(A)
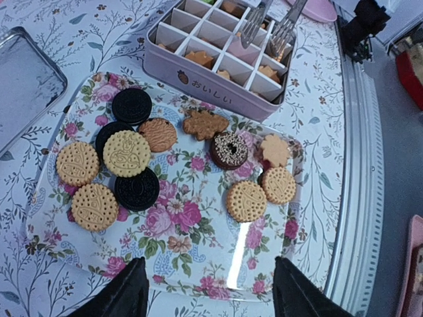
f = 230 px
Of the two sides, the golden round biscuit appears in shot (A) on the left.
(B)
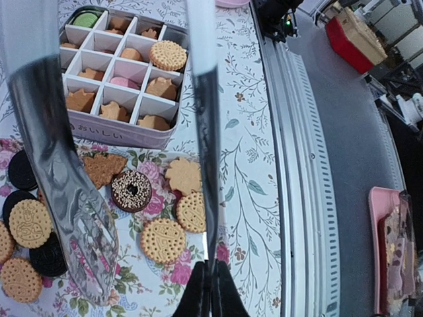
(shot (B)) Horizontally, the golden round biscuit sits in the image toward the left.
